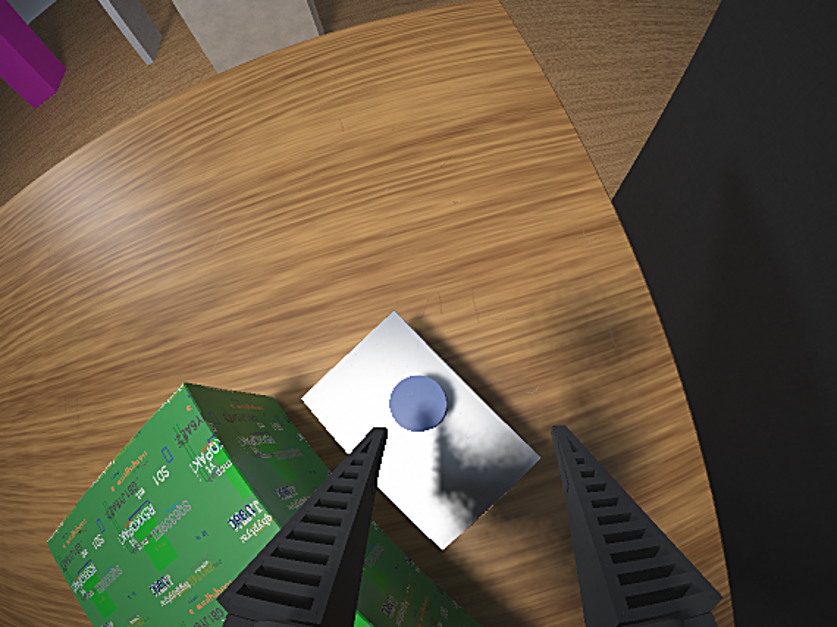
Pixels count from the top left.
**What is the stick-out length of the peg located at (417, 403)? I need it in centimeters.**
1.8 centimetres

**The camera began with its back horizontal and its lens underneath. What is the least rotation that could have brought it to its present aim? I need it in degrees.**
15°

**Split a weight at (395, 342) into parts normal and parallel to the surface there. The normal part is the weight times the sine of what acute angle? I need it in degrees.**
90°

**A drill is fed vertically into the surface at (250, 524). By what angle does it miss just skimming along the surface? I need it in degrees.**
90°

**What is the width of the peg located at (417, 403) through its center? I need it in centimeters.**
2.8 centimetres

